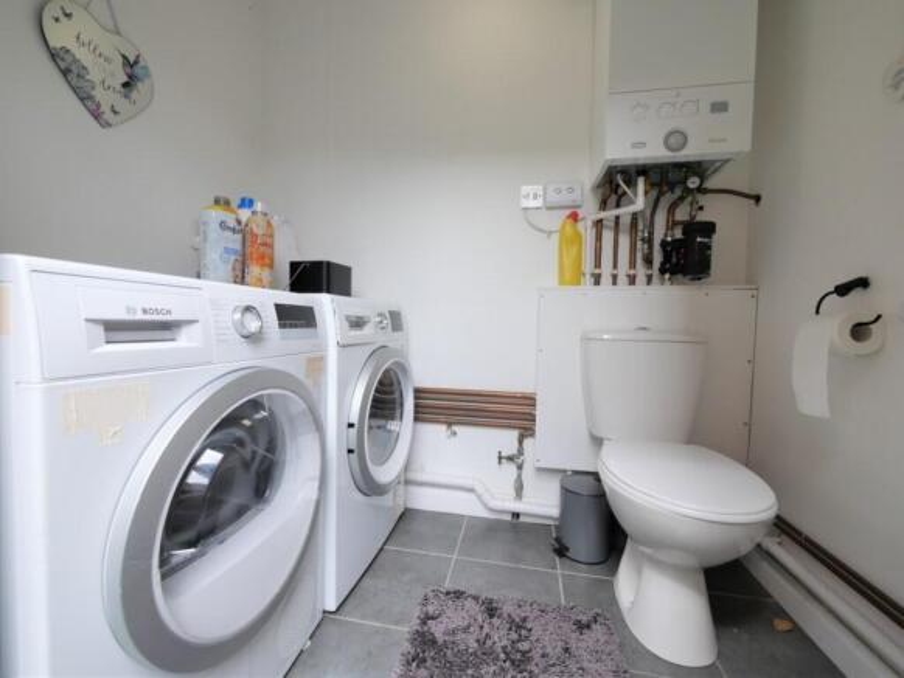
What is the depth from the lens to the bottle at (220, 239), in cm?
103.2
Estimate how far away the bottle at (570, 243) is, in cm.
134.8
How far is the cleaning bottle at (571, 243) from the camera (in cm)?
134.8
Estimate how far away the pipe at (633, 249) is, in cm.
128.8
